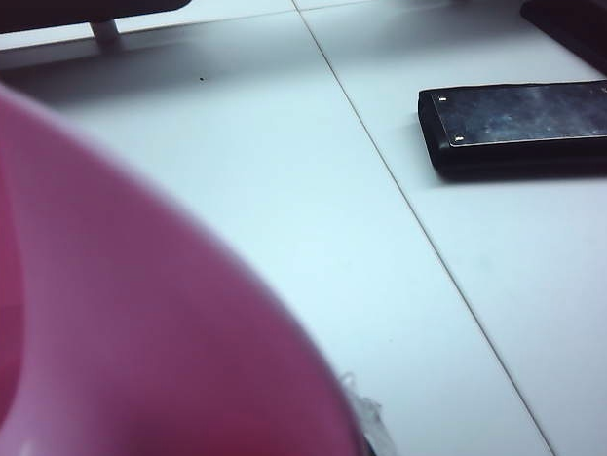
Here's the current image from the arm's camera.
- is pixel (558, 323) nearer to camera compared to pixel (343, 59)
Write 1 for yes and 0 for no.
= 1
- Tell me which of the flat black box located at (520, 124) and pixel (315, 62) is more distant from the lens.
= pixel (315, 62)
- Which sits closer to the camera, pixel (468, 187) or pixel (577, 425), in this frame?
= pixel (577, 425)
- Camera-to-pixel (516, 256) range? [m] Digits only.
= 0.296
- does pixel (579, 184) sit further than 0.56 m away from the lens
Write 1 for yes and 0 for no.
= 0
